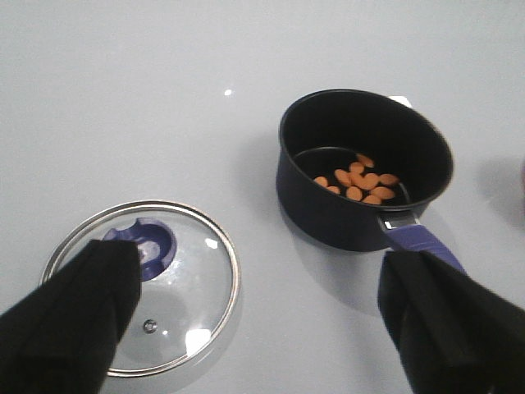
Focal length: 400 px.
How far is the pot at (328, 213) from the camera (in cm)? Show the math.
Actual size ≈ 15.0 cm
Opposite edges: (280, 157), (446, 186)
Size in the image = √((446 - 280)² + (186 - 157)²) = 169 px
Depth = focal length · actual size / size in the image = 400 · 15.0 / 169 = 35.5 cm
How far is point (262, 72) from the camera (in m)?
0.617
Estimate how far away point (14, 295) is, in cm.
35.0
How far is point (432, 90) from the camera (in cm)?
63.1
